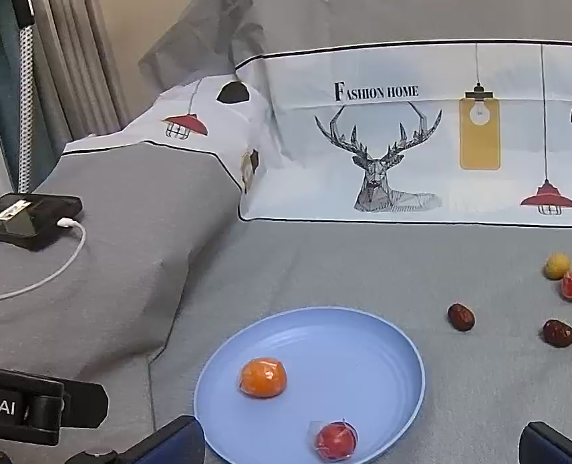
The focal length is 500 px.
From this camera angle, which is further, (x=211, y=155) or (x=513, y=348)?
(x=211, y=155)

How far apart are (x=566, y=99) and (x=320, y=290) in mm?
453

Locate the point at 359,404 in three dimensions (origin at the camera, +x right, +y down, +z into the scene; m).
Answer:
(0.060, 0.143, 0.395)

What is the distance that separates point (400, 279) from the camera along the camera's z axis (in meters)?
0.546

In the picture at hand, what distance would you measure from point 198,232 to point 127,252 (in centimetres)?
11.0

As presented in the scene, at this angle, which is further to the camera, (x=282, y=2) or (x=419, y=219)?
(x=282, y=2)

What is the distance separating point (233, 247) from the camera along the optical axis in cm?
66.9

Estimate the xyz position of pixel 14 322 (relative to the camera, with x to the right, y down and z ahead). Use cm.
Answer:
(-23.4, 6.7, 37.7)

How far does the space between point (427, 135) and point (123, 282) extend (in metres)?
0.484

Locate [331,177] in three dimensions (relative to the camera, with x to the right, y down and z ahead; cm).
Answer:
(6.8, -8.5, 77.0)

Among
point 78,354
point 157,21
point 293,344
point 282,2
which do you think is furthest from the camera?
point 157,21

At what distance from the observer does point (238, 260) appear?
2.105 ft

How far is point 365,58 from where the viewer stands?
0.725 m

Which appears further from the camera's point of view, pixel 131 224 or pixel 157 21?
pixel 157 21

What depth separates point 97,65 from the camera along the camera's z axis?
1089 mm

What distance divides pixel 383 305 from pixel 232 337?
16.1 centimetres

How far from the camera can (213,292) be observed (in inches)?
23.29

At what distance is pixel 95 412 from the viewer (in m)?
0.175

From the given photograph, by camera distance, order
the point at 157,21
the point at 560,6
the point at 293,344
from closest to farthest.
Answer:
the point at 293,344
the point at 560,6
the point at 157,21

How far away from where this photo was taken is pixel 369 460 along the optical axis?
0.328 meters

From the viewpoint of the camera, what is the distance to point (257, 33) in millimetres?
768

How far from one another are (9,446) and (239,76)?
0.673m

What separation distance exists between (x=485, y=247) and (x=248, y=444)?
361 millimetres
